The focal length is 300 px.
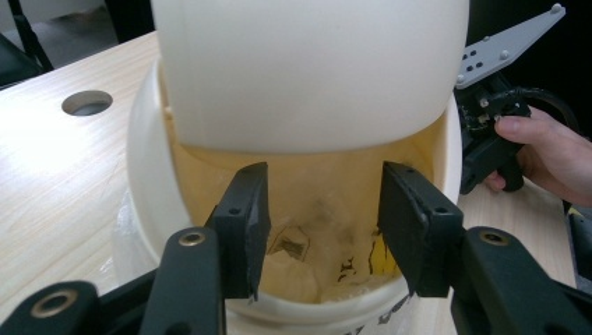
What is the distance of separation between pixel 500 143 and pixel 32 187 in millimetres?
410

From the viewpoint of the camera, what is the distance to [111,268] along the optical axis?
223 mm

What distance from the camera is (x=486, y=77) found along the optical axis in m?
0.252

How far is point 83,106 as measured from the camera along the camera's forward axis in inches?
13.66

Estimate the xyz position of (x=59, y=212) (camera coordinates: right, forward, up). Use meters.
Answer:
(-0.196, 0.249, -0.038)

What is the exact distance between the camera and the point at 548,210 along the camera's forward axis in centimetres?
33.2

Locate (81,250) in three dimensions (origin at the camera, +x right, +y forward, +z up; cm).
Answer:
(-16.3, 23.0, -6.4)

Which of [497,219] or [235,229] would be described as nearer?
[235,229]

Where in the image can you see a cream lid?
[307, 69]

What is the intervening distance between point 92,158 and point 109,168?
23 millimetres

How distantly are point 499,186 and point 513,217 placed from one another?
3.5 cm

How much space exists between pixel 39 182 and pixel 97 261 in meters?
0.105

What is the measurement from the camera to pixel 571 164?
0.837 feet

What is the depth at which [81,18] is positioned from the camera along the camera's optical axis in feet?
5.358

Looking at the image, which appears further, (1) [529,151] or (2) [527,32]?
(1) [529,151]

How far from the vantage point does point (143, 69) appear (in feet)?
1.357

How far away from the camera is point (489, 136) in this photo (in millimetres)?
267
